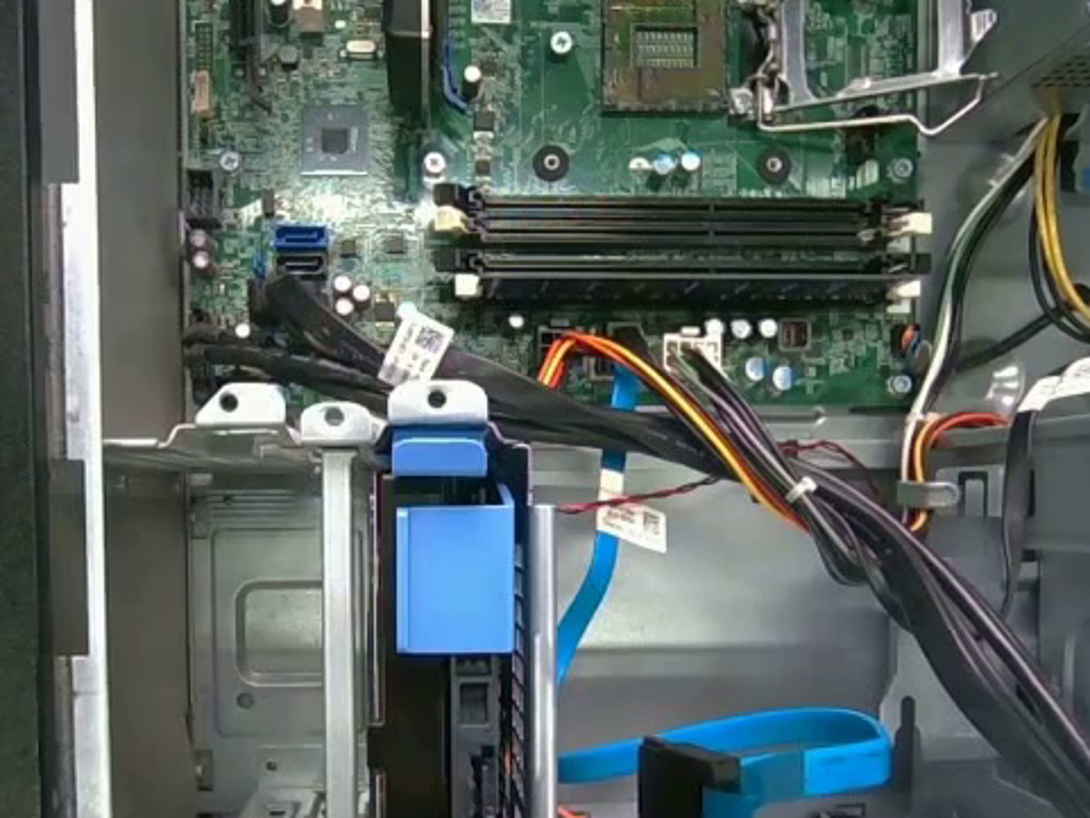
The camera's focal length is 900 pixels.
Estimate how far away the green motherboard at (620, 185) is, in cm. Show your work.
True size ≈ 24.3 cm
Edges: (186, 169), (915, 197)
Apparent size = sqrt((915 - 186)^2 + (197 - 169)^2) = 730 px
Distance from the camera = focal length * true size / apparent size = 900 * 24.3 / 730 = 30.0 cm
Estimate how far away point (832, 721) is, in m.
0.19
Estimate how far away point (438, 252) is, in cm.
29.4
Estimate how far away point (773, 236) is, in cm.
29.3
